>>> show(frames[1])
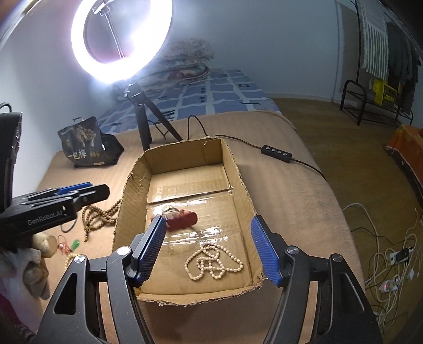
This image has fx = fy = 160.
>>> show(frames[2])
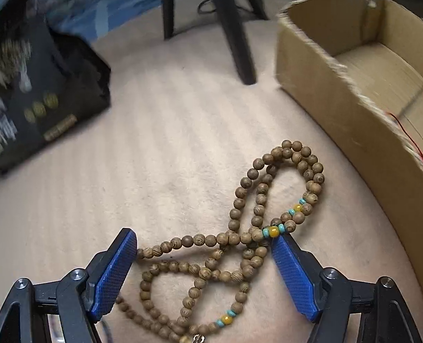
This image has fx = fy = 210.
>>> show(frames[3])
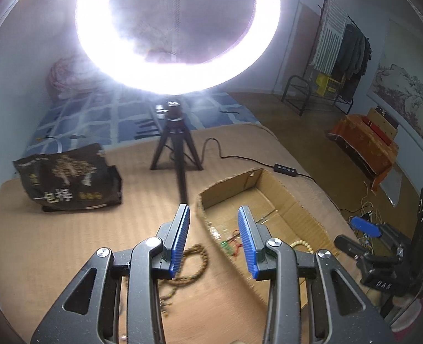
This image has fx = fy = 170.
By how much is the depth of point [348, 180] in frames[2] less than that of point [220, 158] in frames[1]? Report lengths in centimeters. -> 21.0 cm
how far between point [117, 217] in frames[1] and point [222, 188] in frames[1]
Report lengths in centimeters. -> Roughly 17.6 cm
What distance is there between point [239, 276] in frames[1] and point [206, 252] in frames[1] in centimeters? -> Roughly 5.5 cm
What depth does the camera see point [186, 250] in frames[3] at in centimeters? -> Roughly 26.6 cm
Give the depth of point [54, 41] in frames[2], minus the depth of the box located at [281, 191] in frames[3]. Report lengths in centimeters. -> -21.8 cm
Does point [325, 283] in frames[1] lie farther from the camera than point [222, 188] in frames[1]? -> No
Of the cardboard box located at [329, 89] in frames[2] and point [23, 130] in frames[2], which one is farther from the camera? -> Point [23, 130] in frames[2]
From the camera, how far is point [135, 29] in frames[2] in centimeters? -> Roughly 24.2 cm
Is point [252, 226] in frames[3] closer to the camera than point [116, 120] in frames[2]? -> Yes
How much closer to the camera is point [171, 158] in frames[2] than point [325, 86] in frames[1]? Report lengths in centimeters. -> 108.8 cm
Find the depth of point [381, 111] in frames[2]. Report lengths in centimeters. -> Roughly 6.1 cm
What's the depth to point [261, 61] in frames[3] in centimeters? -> Roughly 150.3 cm
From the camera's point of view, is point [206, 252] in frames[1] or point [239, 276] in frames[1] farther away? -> Point [206, 252] in frames[1]
